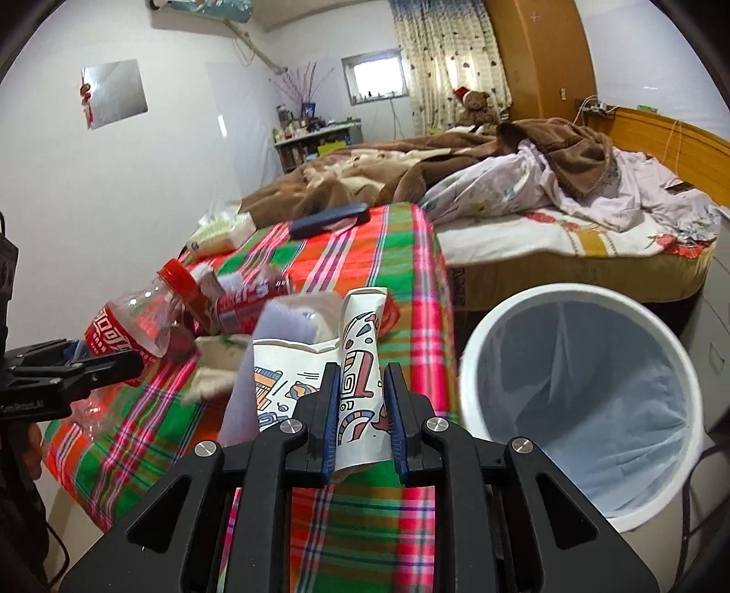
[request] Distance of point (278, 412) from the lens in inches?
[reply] 4.6
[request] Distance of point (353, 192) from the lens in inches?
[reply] 28.8
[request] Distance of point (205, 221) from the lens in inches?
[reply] 21.7
